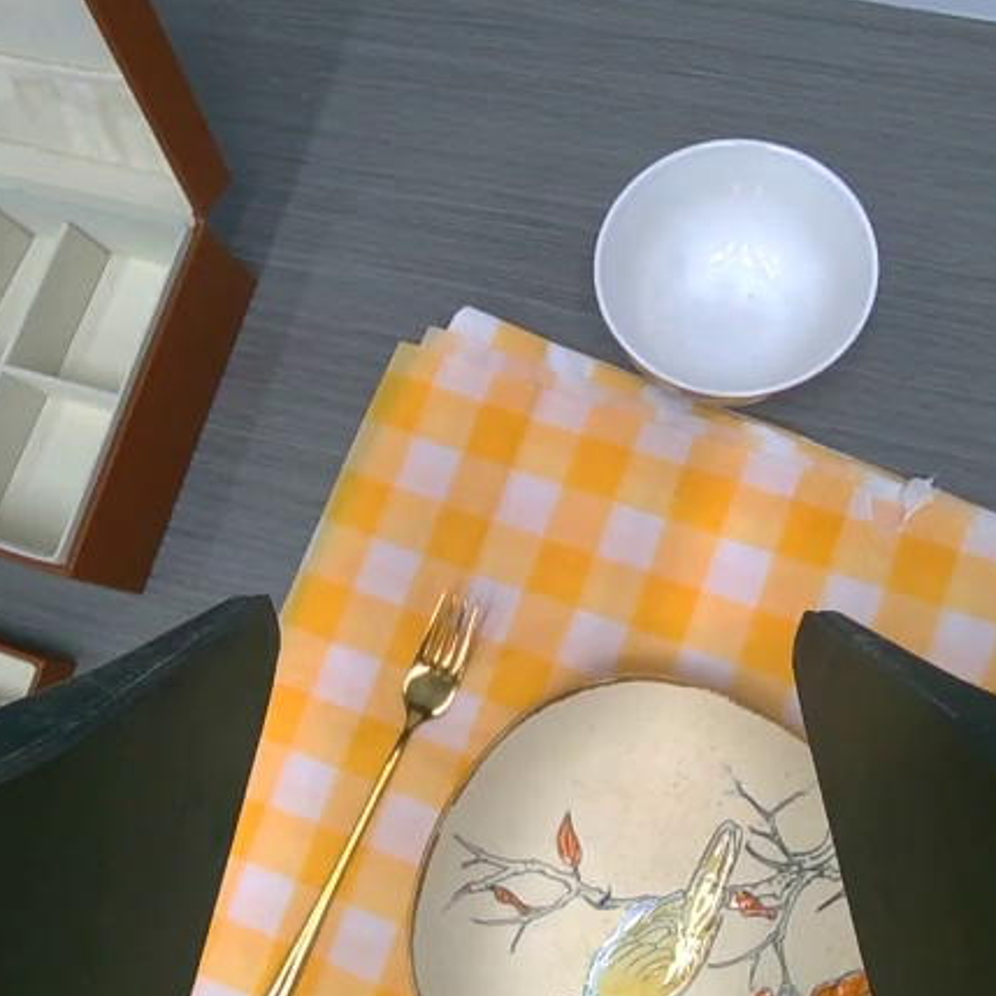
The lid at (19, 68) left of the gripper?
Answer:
yes
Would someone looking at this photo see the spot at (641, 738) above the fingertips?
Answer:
no
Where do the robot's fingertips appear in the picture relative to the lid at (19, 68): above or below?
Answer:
below
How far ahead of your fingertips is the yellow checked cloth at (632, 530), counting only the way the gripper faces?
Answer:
roughly 18.3 cm
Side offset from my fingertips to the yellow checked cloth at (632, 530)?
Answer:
4.1 cm right
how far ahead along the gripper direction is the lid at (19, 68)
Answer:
roughly 31.6 cm
